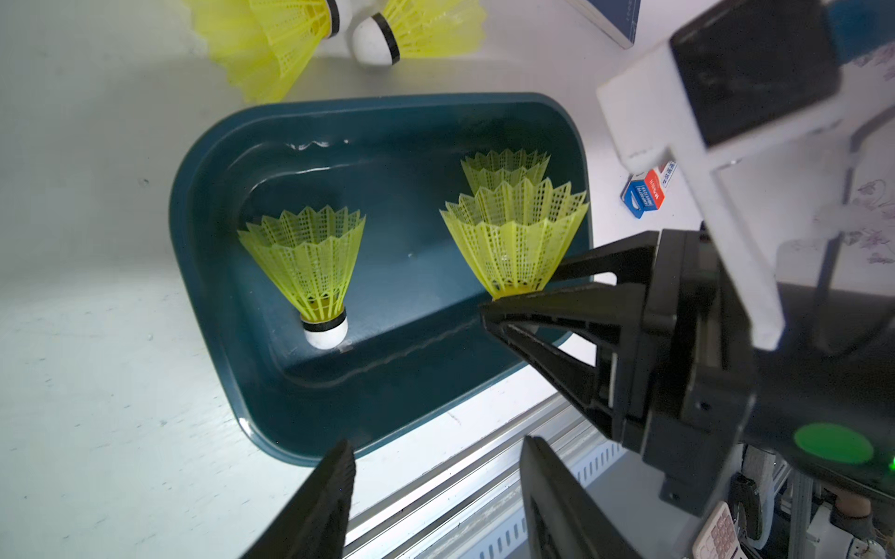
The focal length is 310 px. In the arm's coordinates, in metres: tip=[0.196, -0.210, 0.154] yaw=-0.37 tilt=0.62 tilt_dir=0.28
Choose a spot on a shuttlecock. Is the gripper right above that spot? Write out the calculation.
Shuttlecock: at (303, 247)
Where the gripper would land: (341, 333)
Offset right in the picture ≈ -0.028 m
Offset up in the picture ≈ 0.058 m
Picture right, in the arm's axes = (cos(yaw), sin(yaw)) = (cos(-0.37), sin(-0.37)) = (0.932, -0.362)
Picture up, in the arm's axes = (-sin(yaw), cos(yaw)) = (0.362, 0.932)
Move = offset right · picture right + offset up · picture up = -0.028 · (0.932, -0.362) + 0.058 · (0.362, 0.932) = (-0.005, 0.064) m
Goal = tip + move = (0.196, -0.210) + (-0.005, 0.064) = (0.191, -0.146) m
Distance to move = √((-0.005)² + 0.064²) = 0.064 m
Lined up (within 0.02 m)? 0.064 ≥ 0.02, so no
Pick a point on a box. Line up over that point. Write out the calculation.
Box: at (644, 189)
Where the gripper would land: (341, 333)
Offset right in the picture ≈ 0.332 m
Offset up in the picture ≈ 0.111 m
Picture right, in the arm's axes = (cos(yaw), sin(yaw)) = (cos(-0.37), sin(-0.37)) = (0.932, -0.362)
Picture up, in the arm's axes = (-sin(yaw), cos(yaw)) = (0.362, 0.932)
Move = offset right · picture right + offset up · picture up = 0.332 · (0.932, -0.362) + 0.111 · (0.362, 0.932) = (0.350, -0.017) m
Goal = tip + move = (0.196, -0.210) + (0.350, -0.017) = (0.546, -0.227) m
Distance to move = √(0.350² + (-0.017)²) = 0.350 m
Already lined up (within 0.02 m)? 0.350 ≥ 0.02, so no
